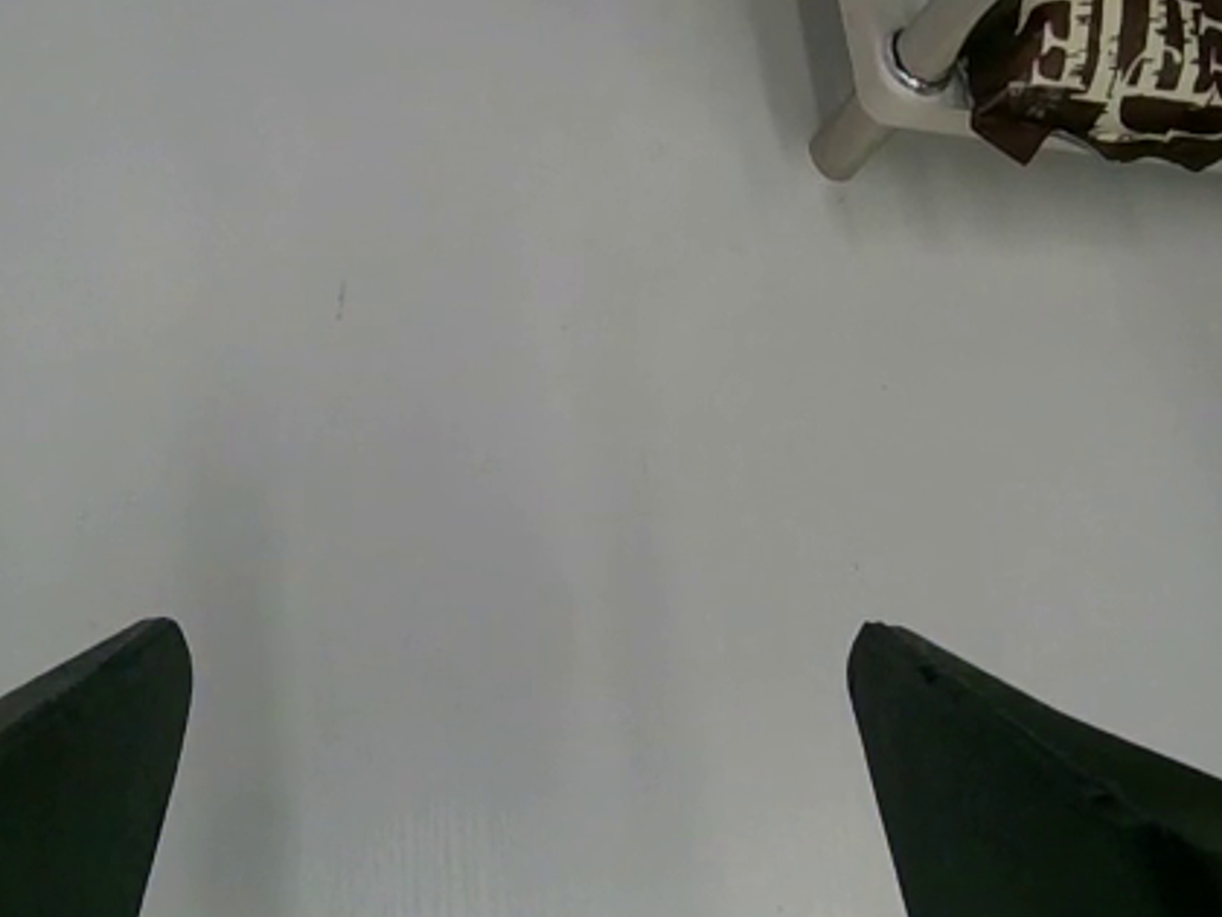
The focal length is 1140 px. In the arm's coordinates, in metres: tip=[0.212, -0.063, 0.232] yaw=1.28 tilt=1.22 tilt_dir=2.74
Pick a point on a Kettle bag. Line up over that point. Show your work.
Kettle bag: at (1139, 42)
Where the gripper would land: (323, 790)
Error right in the image ~ 0.267 m
Error up in the image ~ 0.271 m
Image right, in the arm's axes = (cos(yaw), sin(yaw)) = (cos(1.28), sin(1.28)) = (0.287, 0.958)
Image up, in the arm's axes = (-sin(yaw), cos(yaw)) = (-0.958, 0.287)
Move = error right * image right + error up * image up = 0.267 * (0.287, 0.958) + 0.271 * (-0.958, 0.287) = (-0.183, 0.334) m
Goal = tip + move = (0.212, -0.063) + (-0.183, 0.334) = (0.029, 0.271) m
Length of the move = sqrt((-0.183)**2 + 0.334**2) = 0.381 m
Lined up before moving (within 0.02 m)? 0.381 >= 0.02, so no
